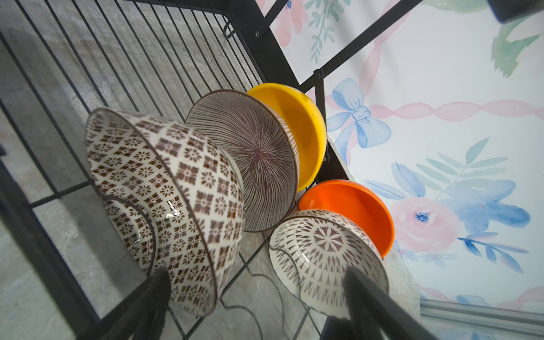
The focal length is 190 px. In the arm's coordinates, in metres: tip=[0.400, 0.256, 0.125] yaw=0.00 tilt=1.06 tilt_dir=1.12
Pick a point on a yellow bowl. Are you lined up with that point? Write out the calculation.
Yellow bowl: pixel (284, 98)
Where the gripper would land if it went straight down: (209, 275)
Offset right in the image ≈ 0.037 m
Offset up in the image ≈ 0.137 m
Image right, in the arm's axes = (cos(yaw), sin(yaw)) = (cos(0.00), sin(0.00)) = (1.000, 0.000)
Image up, in the arm's axes = (-sin(yaw), cos(yaw)) = (0.000, 1.000)
Move = offset right × image right + offset up × image up = 0.037 × (1.000, 0.000) + 0.137 × (0.000, 1.000) = (0.037, 0.137) m
Target = tip + move = (0.400, 0.256) + (0.037, 0.137) = (0.437, 0.393) m
Distance to move = √(0.037² + 0.137²) = 0.142 m
Lined up (within 0.02 m)? 0.142 ≥ 0.02, so no
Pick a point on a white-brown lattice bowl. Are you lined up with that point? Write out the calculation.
White-brown lattice bowl: pixel (327, 244)
Where the gripper would land if it went straight down: (209, 275)
Offset right in the image ≈ 0.151 m
Offset up in the image ≈ 0.026 m
Image right, in the arm's axes = (cos(yaw), sin(yaw)) = (cos(0.00), sin(0.00)) = (1.000, 0.000)
Image up, in the arm's axes = (-sin(yaw), cos(yaw)) = (0.000, 1.000)
Move = offset right × image right + offset up × image up = 0.151 × (1.000, 0.000) + 0.026 × (0.000, 1.000) = (0.151, 0.026) m
Target = tip + move = (0.400, 0.256) + (0.151, 0.026) = (0.551, 0.282) m
Distance to move = √(0.151² + 0.026²) = 0.153 m
Lined up (within 0.02 m)? 0.153 ≥ 0.02, so no
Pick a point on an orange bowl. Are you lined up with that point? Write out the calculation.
Orange bowl: pixel (340, 196)
Where the gripper would land if it went straight down: (209, 275)
Offset right in the image ≈ 0.158 m
Offset up in the image ≈ 0.078 m
Image right, in the arm's axes = (cos(yaw), sin(yaw)) = (cos(0.00), sin(0.00)) = (1.000, 0.000)
Image up, in the arm's axes = (-sin(yaw), cos(yaw)) = (0.000, 1.000)
Move = offset right × image right + offset up × image up = 0.158 × (1.000, 0.000) + 0.078 × (0.000, 1.000) = (0.158, 0.078) m
Target = tip + move = (0.400, 0.256) + (0.158, 0.078) = (0.558, 0.334) m
Distance to move = √(0.158² + 0.078²) = 0.176 m
Lined up (within 0.02 m)? 0.176 ≥ 0.02, so no
